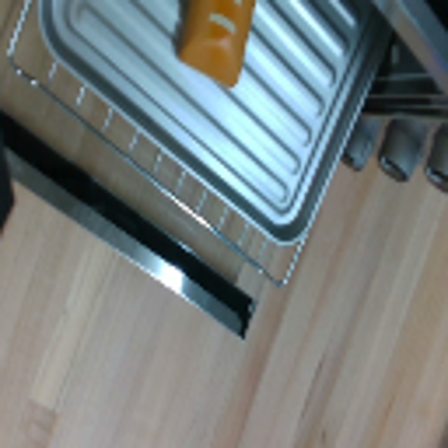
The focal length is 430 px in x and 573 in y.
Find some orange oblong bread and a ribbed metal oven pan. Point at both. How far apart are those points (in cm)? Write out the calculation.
Orange oblong bread: pixel (215, 36), depth ≈ 33.7 cm
Ribbed metal oven pan: pixel (264, 131), depth ≈ 38.4 cm
Gap in the image plane ≈ 6.4 cm
Depth gap = 38.4 - 33.7 = 4.7 cm
Straight-line distance = √(gap in the image plane² + depth gap²) = √(6.4² + 4.7²) = 7.9 cm
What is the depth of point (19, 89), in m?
0.400
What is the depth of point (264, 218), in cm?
39.0
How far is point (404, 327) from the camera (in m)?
0.570
